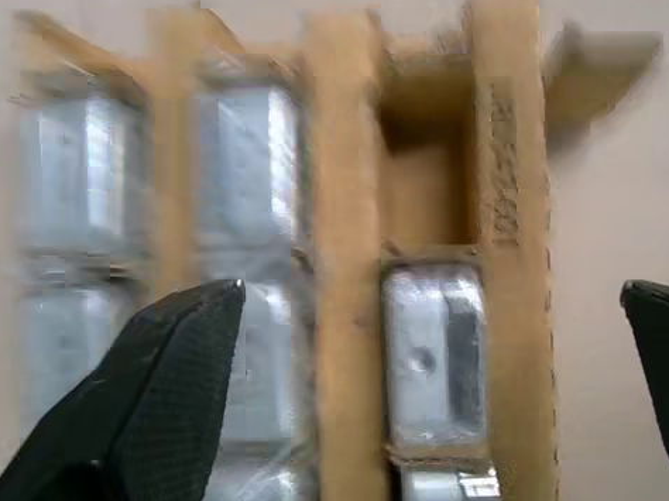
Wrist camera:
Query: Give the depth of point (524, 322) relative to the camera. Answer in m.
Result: about 0.135m
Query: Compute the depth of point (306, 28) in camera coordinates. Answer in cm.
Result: about 14.8cm
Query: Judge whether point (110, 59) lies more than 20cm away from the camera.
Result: no
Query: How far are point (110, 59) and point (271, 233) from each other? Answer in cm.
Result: about 6.5cm
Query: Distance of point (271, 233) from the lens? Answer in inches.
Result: about 5.3in
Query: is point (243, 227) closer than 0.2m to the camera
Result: yes
